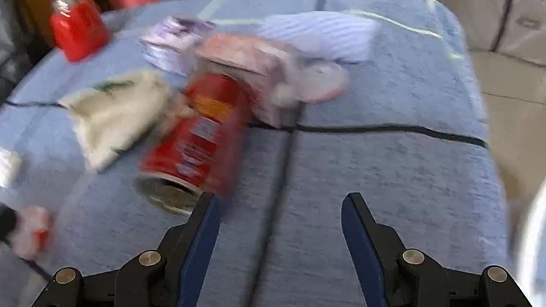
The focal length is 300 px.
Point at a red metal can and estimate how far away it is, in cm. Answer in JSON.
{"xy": [198, 156], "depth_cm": 15.2}
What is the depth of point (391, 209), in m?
0.153
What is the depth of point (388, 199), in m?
0.158
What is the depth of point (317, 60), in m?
0.261
